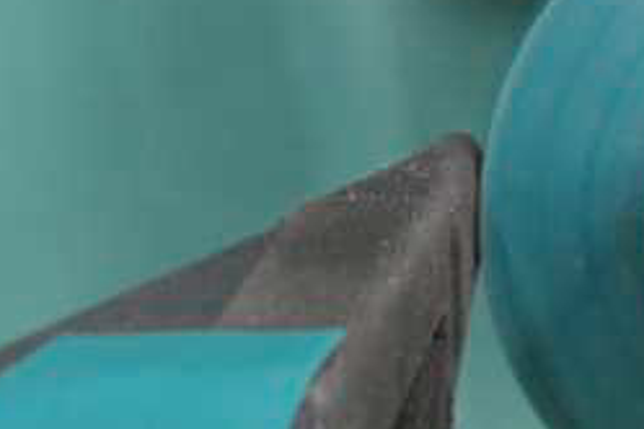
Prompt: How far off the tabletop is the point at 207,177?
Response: 0.000 meters.

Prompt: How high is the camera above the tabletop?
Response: 0.227 meters.

